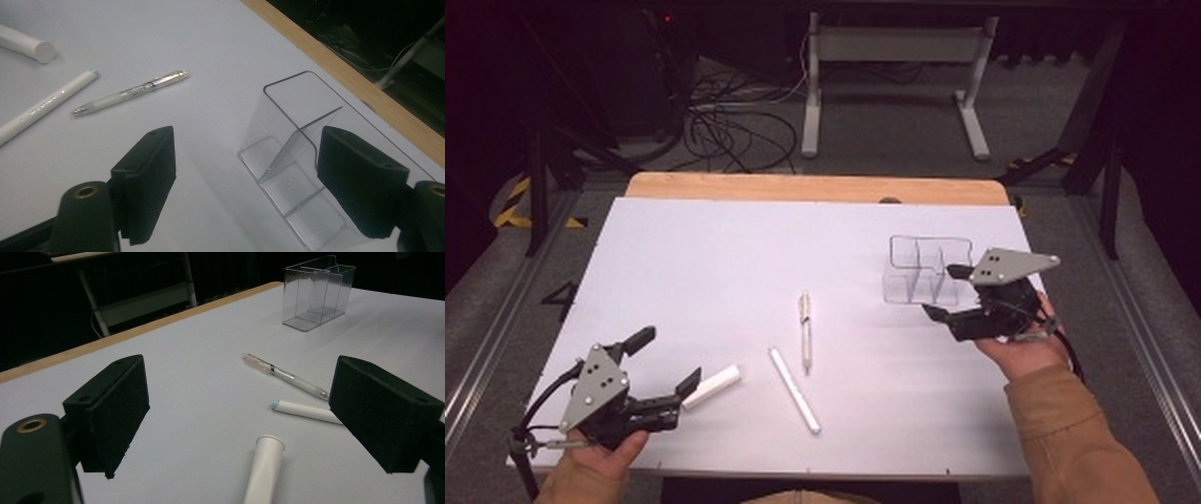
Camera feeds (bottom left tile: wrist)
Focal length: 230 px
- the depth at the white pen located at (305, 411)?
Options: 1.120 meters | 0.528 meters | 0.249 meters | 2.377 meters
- 0.249 meters
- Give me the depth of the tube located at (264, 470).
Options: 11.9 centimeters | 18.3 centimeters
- 18.3 centimeters
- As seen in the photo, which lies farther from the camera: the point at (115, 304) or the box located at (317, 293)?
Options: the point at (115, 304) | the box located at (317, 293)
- the point at (115, 304)
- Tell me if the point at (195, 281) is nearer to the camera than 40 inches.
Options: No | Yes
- No
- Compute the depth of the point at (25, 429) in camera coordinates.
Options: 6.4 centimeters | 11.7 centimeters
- 6.4 centimeters
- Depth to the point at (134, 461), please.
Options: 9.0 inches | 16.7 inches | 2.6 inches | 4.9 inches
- 9.0 inches
